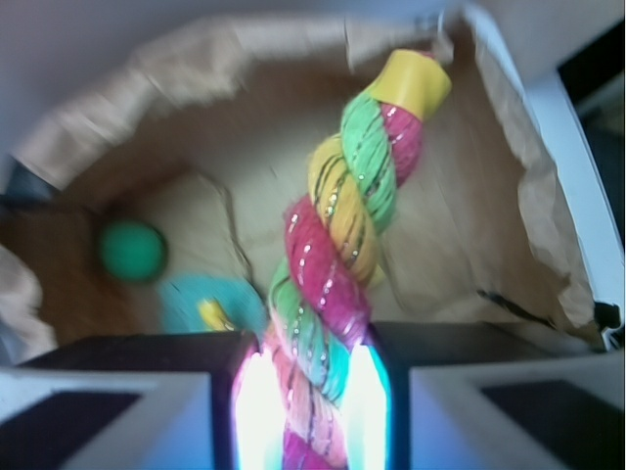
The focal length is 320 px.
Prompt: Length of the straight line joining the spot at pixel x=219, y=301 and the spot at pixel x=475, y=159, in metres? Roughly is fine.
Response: 0.21 m

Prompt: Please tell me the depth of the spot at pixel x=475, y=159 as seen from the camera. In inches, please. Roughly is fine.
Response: 8 in

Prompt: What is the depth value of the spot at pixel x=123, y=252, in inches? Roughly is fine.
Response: 9 in

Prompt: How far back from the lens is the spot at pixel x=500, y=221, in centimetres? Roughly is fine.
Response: 21 cm

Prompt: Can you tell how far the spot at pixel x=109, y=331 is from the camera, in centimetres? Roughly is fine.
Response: 23 cm

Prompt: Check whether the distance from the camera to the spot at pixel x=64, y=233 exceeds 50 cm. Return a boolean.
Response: False

